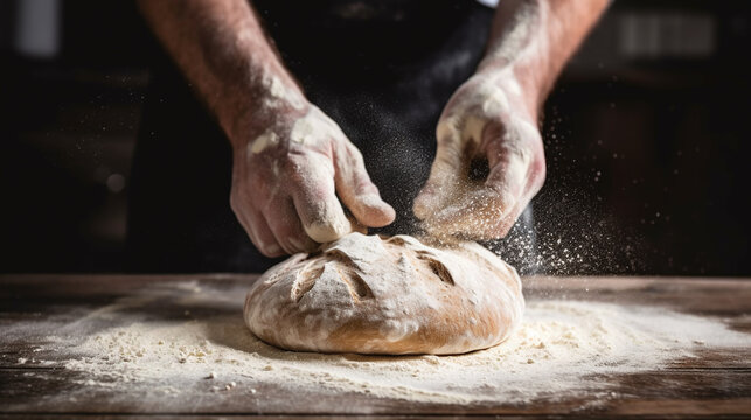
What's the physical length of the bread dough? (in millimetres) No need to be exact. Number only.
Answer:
215
